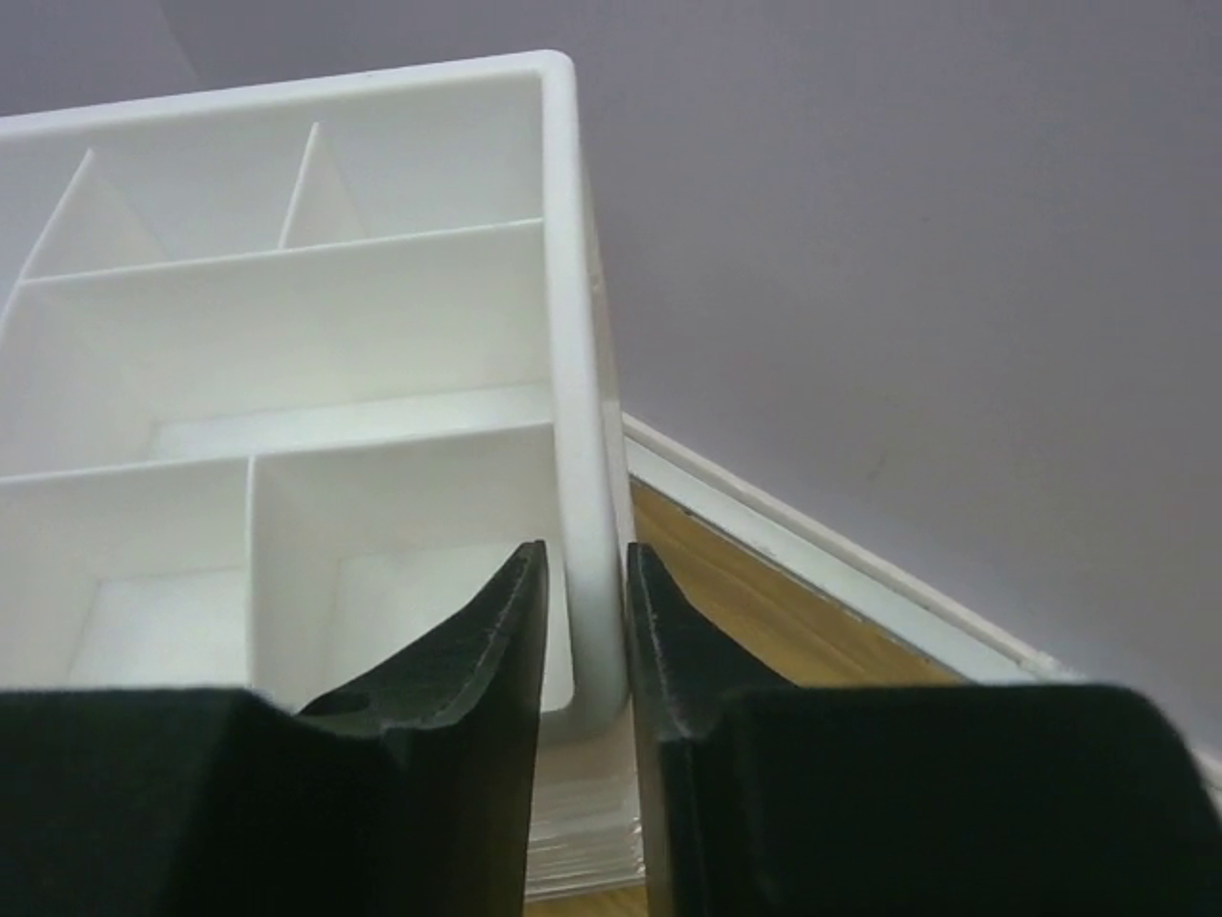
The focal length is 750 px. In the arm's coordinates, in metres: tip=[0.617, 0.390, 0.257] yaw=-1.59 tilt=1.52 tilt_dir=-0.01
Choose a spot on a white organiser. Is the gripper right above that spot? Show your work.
White organiser: pixel (308, 373)
Where the gripper would land: (585, 561)
Error right in the image ≈ -0.082 m
Error up in the image ≈ 0.073 m
Image right, in the arm's axes = (cos(yaw), sin(yaw)) = (cos(-1.59), sin(-1.59)) = (-0.019, -1.000)
Image up, in the arm's axes = (-sin(yaw), cos(yaw)) = (1.000, -0.019)
Move = error right * image right + error up * image up = -0.082 * (-0.019, -1.000) + 0.073 * (1.000, -0.019) = (0.075, 0.081) m
Goal = tip + move = (0.617, 0.390) + (0.075, 0.081) = (0.692, 0.471) m
Distance to move = sqrt(0.075^2 + 0.081^2) = 0.110 m
Lined up (within 0.02 m)? 0.110 >= 0.02, so no
